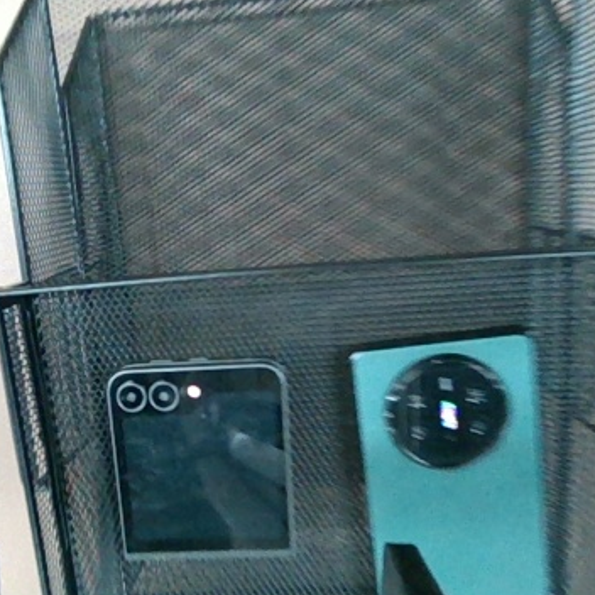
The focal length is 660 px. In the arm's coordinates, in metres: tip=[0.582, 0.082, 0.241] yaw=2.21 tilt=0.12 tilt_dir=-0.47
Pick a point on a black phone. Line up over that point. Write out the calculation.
Black phone: at (201, 458)
Spot straight below the gripper: (237, 427)
Gap right in the picture: about -0.014 m
Gap up in the picture: about -0.014 m
Picture right, in the arm's axes = (cos(yaw), sin(yaw)) = (cos(2.21), sin(2.21)) = (-0.597, 0.803)
Picture up, in the arm's axes = (-sin(yaw), cos(yaw)) = (-0.803, -0.597)
Move = gap right * picture right + gap up * picture up = -0.014 * (-0.597, 0.803) + (-0.014) * (-0.803, -0.597) = (0.020, -0.003) m
New position = tip + move = (0.582, 0.082) + (0.020, -0.003) = (0.602, 0.079) m
Distance to move = sqrt(0.020^2 + (-0.003)^2) = 0.02022 m
Already lined up (within 0.02 m)? 0.02022 >= 0.02, so no
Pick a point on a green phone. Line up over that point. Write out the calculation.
Green phone: at (462, 489)
Spot straight below the gripper: (237, 427)
Gap right in the picture: about 0.088 m
Gap up in the picture: about -0.022 m
Picture right, in the arm's axes = (cos(yaw), sin(yaw)) = (cos(2.21), sin(2.21)) = (-0.597, 0.803)
Picture up, in the arm's axes = (-sin(yaw), cos(yaw)) = (-0.803, -0.597)
Move = gap right * picture right + gap up * picture up = 0.088 * (-0.597, 0.803) + (-0.022) * (-0.803, -0.597) = (-0.035, 0.084) m
New position = tip + move = (0.582, 0.082) + (-0.035, 0.084) = (0.547, 0.166) m
Distance to move = sqrt((-0.035)^2 + 0.084^2) = 0.091 m
Already lined up (within 0.02 m)? 0.091 >= 0.02, so no
